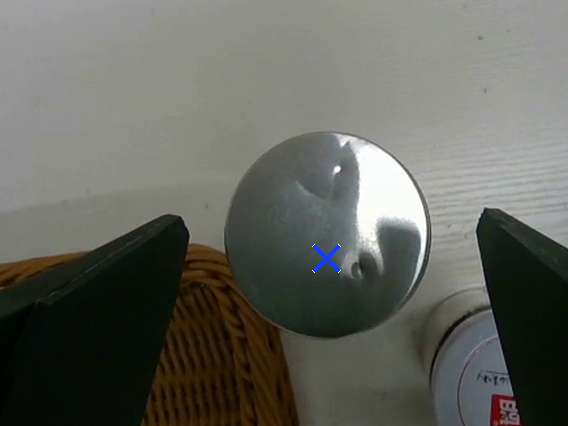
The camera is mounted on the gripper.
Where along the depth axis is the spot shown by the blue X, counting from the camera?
14.0 centimetres

